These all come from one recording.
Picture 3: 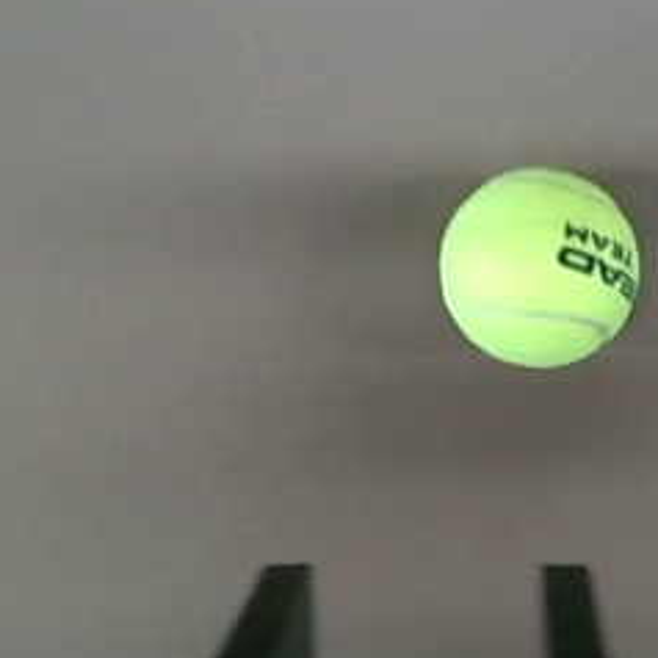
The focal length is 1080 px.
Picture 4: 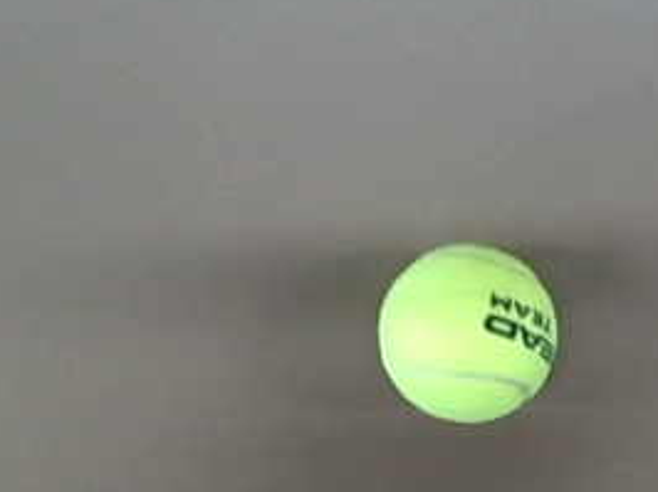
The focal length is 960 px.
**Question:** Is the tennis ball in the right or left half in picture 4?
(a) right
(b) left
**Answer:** (a)

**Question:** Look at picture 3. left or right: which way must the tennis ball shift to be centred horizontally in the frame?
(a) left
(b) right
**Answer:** (a)

